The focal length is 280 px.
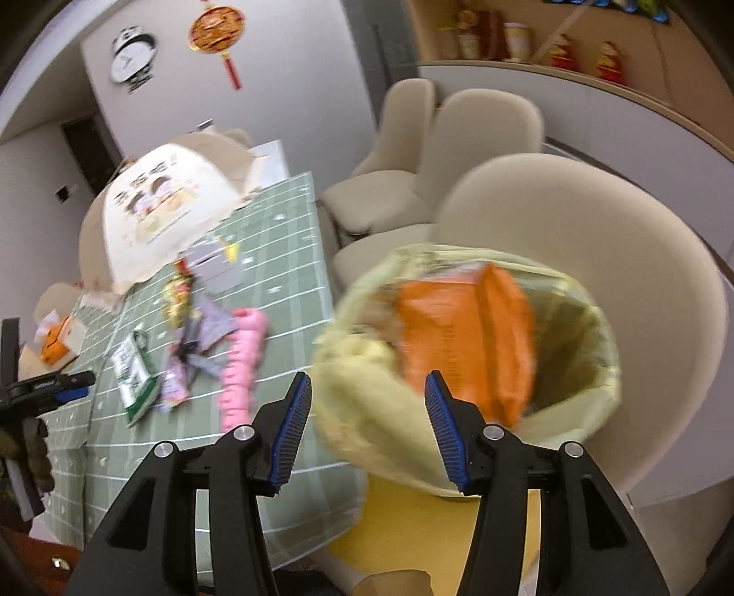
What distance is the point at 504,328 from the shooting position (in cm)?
20.6

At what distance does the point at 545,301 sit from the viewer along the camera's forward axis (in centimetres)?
24.2

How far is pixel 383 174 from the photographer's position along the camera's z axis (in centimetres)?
124.8

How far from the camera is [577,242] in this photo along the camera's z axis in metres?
0.210

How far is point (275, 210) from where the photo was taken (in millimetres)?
483

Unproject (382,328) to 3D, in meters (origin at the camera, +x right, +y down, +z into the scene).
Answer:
(0.012, 0.015, 0.215)

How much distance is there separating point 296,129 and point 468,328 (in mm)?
2013

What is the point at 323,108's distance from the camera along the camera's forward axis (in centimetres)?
161.0

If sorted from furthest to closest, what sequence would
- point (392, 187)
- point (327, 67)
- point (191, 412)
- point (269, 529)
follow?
point (327, 67), point (392, 187), point (191, 412), point (269, 529)

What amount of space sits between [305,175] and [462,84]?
27.12 inches

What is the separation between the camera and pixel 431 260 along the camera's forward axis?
0.923ft

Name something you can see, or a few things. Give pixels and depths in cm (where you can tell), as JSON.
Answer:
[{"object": "yellow-lined trash bin", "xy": [367, 412]}, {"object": "orange bag", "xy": [464, 348], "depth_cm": 21.8}]

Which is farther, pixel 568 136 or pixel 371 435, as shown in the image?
pixel 568 136

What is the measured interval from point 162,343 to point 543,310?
477mm

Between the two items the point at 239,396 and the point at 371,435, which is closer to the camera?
the point at 371,435

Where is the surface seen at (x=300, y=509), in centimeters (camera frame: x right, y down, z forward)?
(-5.0, 15.1, 16.9)

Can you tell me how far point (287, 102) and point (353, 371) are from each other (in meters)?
2.036

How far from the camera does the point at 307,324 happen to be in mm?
286
